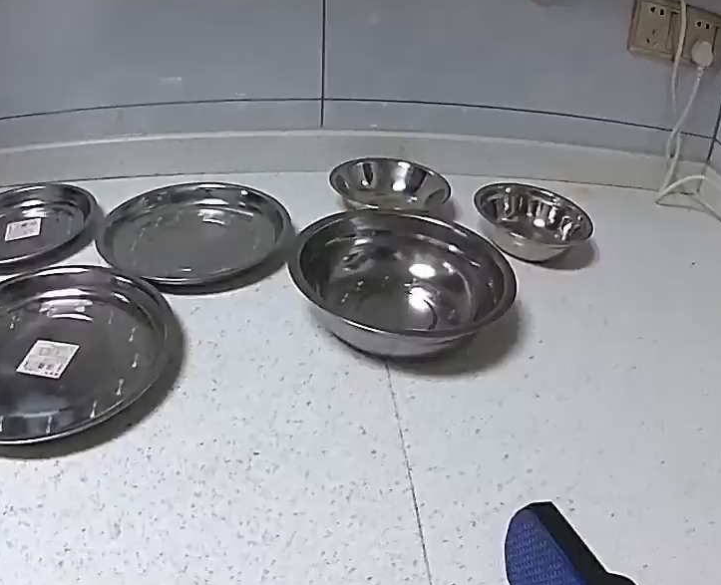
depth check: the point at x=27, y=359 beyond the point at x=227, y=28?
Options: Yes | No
No
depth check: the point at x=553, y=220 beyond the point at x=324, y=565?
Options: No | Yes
Yes
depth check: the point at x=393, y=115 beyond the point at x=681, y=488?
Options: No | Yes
Yes
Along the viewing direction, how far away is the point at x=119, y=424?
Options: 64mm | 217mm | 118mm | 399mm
399mm
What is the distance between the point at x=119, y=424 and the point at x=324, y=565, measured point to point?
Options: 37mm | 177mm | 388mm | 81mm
177mm
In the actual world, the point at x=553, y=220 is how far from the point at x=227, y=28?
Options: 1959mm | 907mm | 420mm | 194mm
420mm
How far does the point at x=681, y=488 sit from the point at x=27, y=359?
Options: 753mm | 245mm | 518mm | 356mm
518mm
